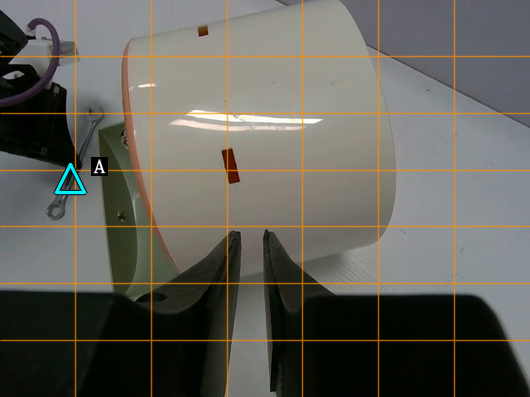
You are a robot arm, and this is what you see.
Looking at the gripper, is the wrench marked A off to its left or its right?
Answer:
Left.
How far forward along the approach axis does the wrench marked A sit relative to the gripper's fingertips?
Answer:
254 millimetres.
